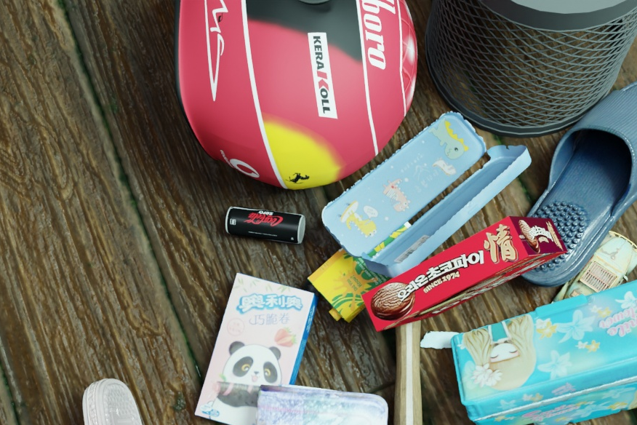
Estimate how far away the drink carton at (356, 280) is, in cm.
70.0
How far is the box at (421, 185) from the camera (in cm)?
67.6
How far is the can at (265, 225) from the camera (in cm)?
72.0
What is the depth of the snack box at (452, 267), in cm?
61.7
